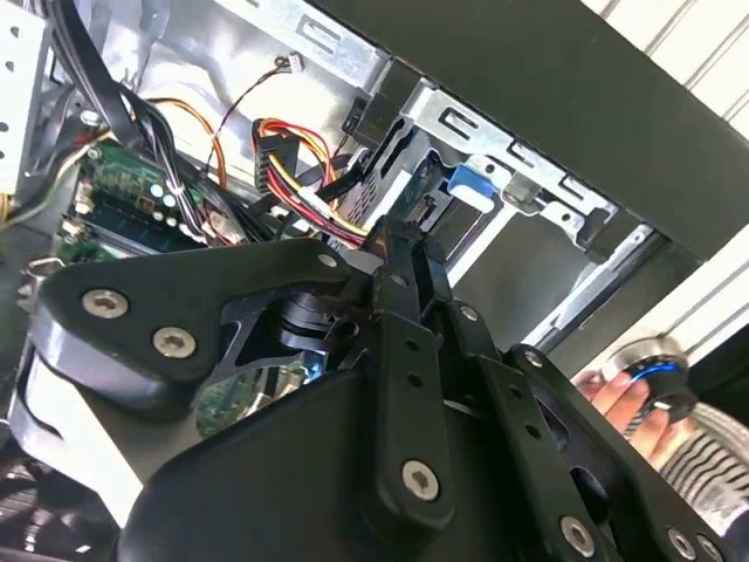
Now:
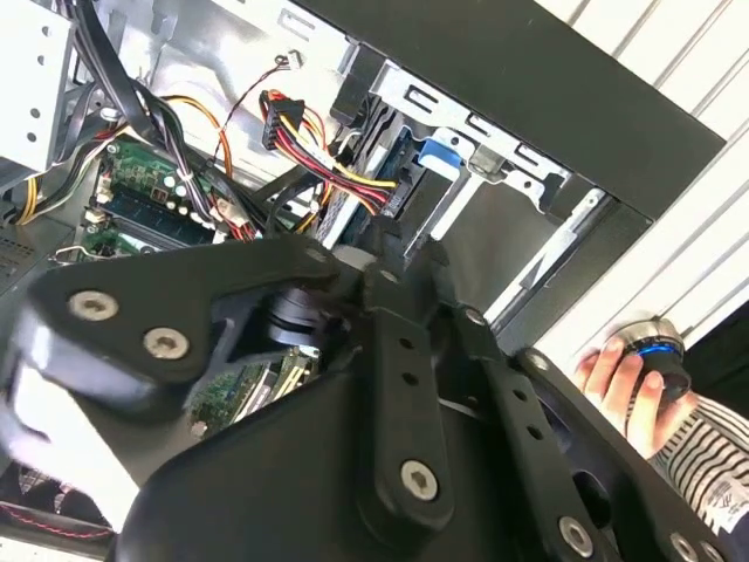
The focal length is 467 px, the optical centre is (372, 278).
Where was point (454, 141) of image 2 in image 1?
[489, 168]
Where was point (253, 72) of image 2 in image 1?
[250, 73]
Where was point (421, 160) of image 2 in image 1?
[451, 190]
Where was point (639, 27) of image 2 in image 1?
[663, 38]
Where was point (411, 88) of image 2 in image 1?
[448, 110]
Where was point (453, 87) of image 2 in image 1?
[496, 112]
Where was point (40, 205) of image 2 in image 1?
[13, 213]
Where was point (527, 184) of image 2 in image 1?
[565, 217]
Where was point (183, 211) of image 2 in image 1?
[171, 222]
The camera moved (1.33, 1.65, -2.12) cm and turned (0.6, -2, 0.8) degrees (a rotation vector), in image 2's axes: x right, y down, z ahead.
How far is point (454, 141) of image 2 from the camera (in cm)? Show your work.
Match in image 1: (489, 168)
Lens distortion: small
Corrected for the turn = (489, 168) rotated by (-0.6, 2, -0.8) degrees = (505, 170)
Disparity in x = 505 - 454 = 51 px
Pixels from centre = 505 - 372 = 133 px
Depth = (focal length * move right - pixels from centre * move ahead) / disparity = (467 * 1.33 - 133 * (-2.12)) / 51 = (621.11 - (-281.96)) / 51 = 903.07 / 51 = 17.7 cm
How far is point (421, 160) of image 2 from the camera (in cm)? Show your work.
Match in image 1: (451, 190)
Lens distortion: small
Corrected for the turn = (451, 190) rotated by (-0.6, 2, -0.8) degrees = (466, 193)
Disparity in x = 466 - 421 = 45 px
Pixels from centre = 466 - 372 = 94 px
Depth = (focal length * move right - pixels from centre * move ahead) / disparity = (467 * 1.33 - 94 * (-2.12)) / 45 = (621.11 - (-199.28)) / 45 = 820.39 / 45 = 18.2 cm
